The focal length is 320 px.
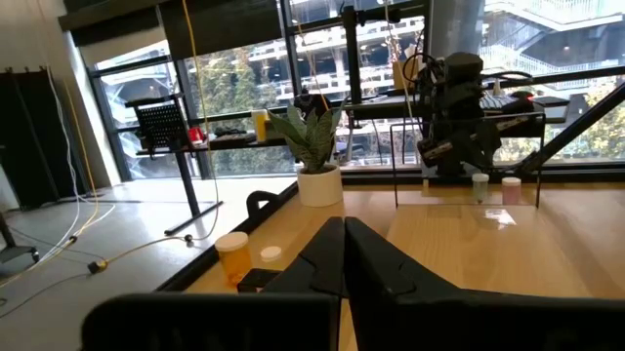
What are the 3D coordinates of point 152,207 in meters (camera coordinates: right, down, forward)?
(-1.608, 0.282, 3.115)

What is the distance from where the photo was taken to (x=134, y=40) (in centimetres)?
323.9

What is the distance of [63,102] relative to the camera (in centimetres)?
338.2

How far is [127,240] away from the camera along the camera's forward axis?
246.5 centimetres

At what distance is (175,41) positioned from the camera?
123.74 inches

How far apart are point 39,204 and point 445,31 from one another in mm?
4226

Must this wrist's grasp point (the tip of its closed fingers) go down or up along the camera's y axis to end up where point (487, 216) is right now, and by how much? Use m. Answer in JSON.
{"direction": "down", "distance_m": 0.032}

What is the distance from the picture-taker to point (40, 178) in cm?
334.7

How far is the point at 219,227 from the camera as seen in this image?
2.478m

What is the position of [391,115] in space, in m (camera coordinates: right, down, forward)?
(0.291, -0.243, 1.211)

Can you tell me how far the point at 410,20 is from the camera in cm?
124.5

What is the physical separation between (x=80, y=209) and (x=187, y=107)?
5.099 feet

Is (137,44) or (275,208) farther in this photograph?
(137,44)

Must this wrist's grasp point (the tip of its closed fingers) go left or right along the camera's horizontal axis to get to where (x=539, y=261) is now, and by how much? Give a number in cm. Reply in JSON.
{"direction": "right", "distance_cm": 21.9}

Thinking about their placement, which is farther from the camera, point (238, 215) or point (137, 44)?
point (137, 44)

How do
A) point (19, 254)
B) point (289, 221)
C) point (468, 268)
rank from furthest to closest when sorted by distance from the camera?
point (19, 254) → point (289, 221) → point (468, 268)

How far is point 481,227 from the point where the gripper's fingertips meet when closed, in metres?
0.354

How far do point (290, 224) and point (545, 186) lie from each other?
484mm

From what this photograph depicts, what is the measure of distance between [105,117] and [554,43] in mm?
4491

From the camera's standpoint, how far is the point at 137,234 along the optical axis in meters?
2.540

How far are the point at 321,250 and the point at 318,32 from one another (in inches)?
122.76

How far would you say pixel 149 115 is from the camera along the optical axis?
2144 mm

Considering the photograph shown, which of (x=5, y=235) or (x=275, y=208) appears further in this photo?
(x=5, y=235)

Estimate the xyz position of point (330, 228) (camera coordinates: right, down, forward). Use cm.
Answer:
(0.5, 1.5, 9.3)

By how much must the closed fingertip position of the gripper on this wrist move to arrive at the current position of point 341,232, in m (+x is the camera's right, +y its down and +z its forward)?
(-0.003, -0.004, -0.021)

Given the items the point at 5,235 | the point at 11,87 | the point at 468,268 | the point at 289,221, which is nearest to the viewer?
the point at 468,268

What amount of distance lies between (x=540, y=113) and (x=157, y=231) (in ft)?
8.762
